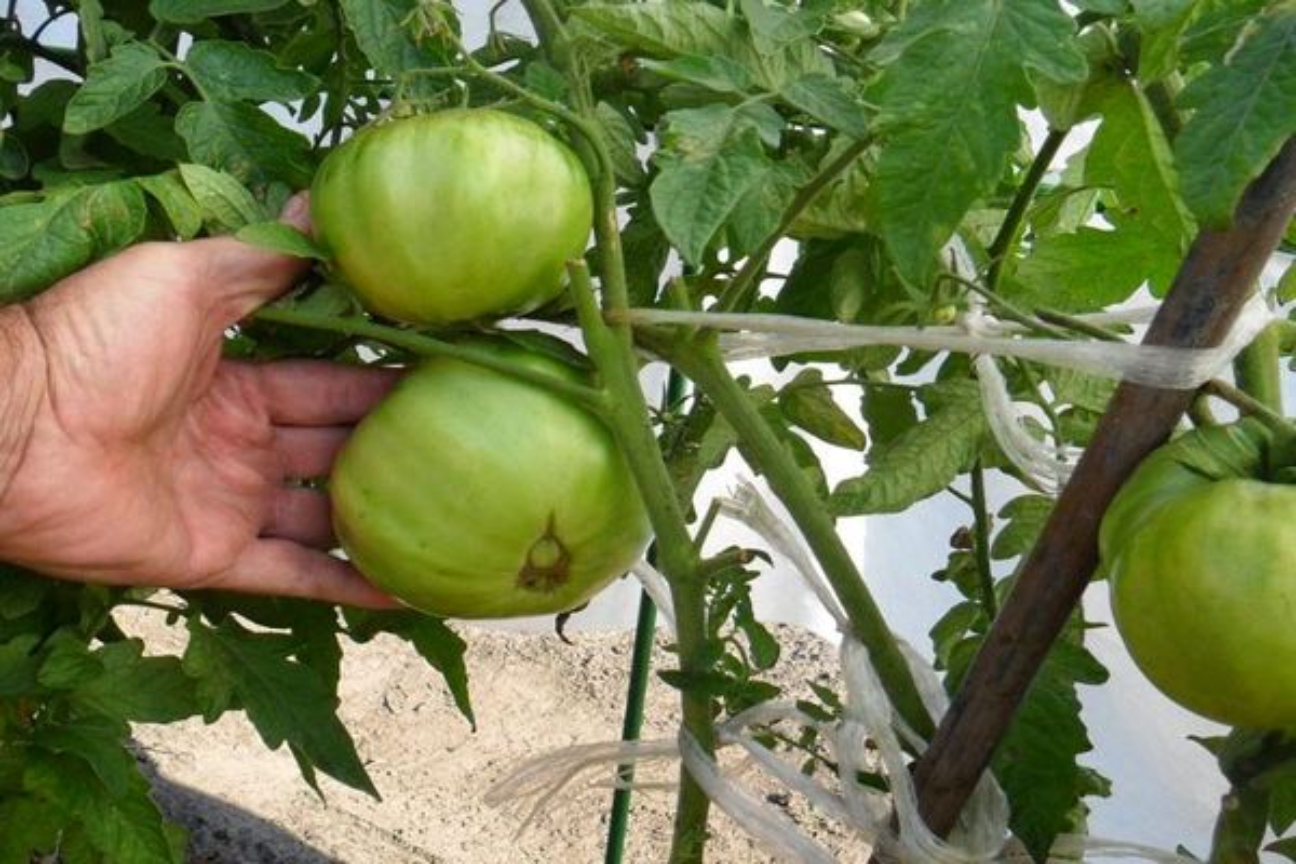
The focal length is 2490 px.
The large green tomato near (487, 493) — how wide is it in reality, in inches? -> 4.9 inches
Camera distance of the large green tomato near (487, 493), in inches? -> 38.2 inches
